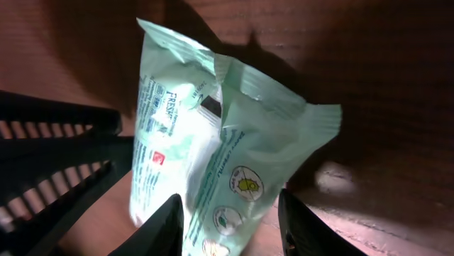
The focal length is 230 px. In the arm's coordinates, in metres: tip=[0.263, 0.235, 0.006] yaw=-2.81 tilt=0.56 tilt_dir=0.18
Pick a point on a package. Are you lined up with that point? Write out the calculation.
Package: pixel (230, 131)
Where the gripper would land: (224, 211)
Gap right in the picture ≈ 0.003 m
Gap up in the picture ≈ 0.036 m
Picture right, in the arm's axes = (cos(yaw), sin(yaw)) = (cos(-2.81), sin(-2.81)) = (-0.946, -0.326)
Picture up, in the arm's axes = (-sin(yaw), cos(yaw)) = (0.326, -0.946)
Move = gap right × picture right + gap up × picture up = 0.003 × (-0.946, -0.326) + 0.036 × (0.326, -0.946) = (0.009, -0.035) m
Target = tip + move = (0.263, 0.235) + (0.009, -0.035) = (0.272, 0.200) m
Distance to move = √(0.009² + (-0.035)²) = 0.036 m
Lined up (within 0.02 m)? 0.036 ≥ 0.02, so no
